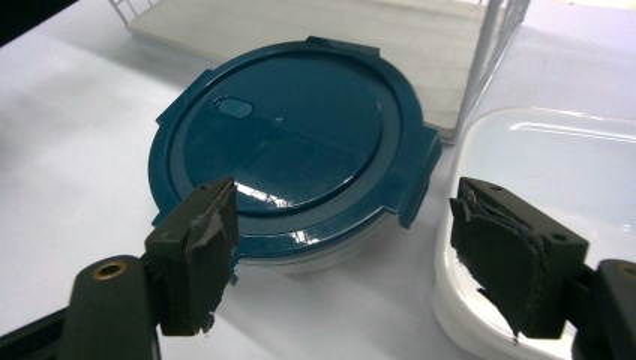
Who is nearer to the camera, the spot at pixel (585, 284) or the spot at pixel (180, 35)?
the spot at pixel (585, 284)
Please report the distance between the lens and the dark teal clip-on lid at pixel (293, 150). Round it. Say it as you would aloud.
seventeen centimetres
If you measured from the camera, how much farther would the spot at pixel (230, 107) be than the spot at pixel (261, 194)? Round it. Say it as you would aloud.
three centimetres
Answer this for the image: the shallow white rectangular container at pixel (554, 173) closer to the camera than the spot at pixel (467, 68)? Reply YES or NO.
YES
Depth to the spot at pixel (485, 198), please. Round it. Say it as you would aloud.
nine centimetres
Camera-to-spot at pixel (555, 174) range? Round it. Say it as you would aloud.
nineteen centimetres
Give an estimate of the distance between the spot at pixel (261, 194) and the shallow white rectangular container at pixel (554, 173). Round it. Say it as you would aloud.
seventeen centimetres
